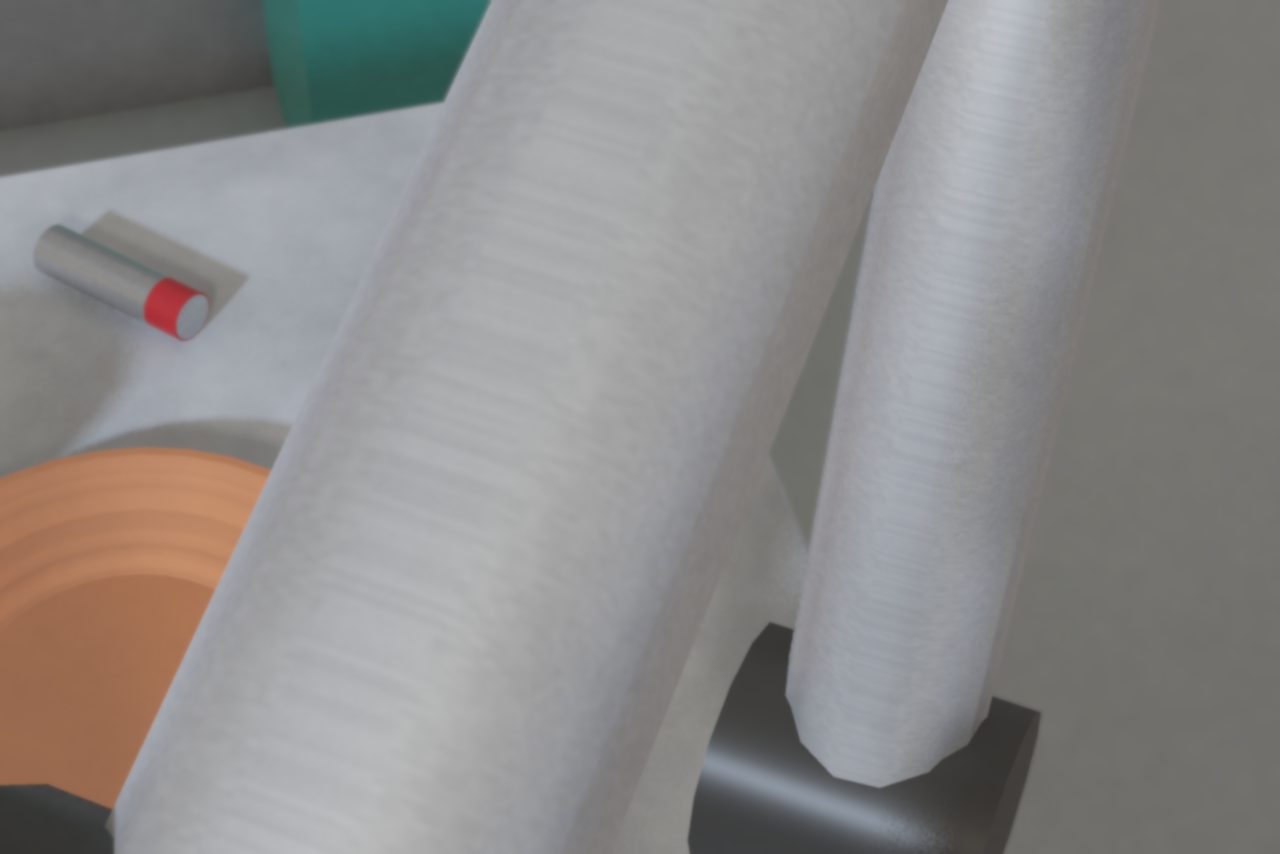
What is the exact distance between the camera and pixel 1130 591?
1881 mm

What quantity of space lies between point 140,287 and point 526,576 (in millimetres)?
608

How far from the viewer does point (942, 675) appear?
515 mm

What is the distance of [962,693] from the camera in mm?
521

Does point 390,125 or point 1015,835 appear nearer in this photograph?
point 390,125

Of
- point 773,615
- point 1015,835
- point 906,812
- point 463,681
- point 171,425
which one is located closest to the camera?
point 463,681

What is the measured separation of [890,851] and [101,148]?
1.854 m

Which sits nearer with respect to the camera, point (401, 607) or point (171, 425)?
point (401, 607)

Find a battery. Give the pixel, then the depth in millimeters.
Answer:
(121, 282), 806 millimeters

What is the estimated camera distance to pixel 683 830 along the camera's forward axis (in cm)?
67.3

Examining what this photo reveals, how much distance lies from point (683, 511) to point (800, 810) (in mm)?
316

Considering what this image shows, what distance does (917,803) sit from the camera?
0.528 metres

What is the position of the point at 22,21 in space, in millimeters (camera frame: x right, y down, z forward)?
(-576, -378, 2188)

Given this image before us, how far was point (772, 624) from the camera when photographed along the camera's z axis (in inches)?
22.22

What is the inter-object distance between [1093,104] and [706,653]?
1.015 ft

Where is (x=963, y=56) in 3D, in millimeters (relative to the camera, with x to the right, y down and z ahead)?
(61, -70, 442)

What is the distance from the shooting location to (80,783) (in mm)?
679

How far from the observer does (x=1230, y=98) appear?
231.4cm
